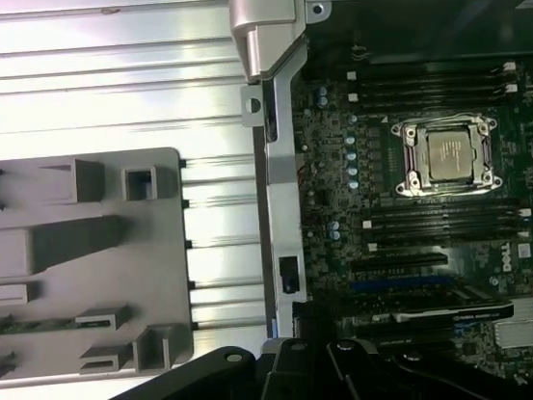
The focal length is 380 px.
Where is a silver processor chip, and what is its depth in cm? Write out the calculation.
Position in the image: (451, 156)
Edges: (449, 131), (452, 179)
Span in the image = sqrt((452 - 449)**2 + (179 - 131)**2) = 48 px
Physical span ~ 4.5 cm
Distance from the camera = focal length * physical span / span in the image = 380 * 4.5 / 48 = 35.6 cm
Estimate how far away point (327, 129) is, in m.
0.36
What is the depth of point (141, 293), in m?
0.36
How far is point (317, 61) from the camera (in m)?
0.34
